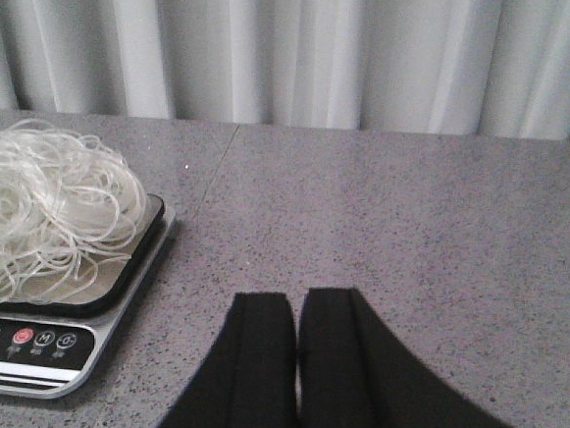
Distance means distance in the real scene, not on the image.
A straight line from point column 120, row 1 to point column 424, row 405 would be 27 inches long.
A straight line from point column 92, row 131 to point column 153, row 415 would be 18 inches long.
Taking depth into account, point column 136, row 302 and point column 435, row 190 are 13 inches apart.
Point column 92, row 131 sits 26 inches from the camera.
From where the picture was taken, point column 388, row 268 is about 16 inches away.
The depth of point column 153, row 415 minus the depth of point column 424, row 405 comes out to 9 inches.
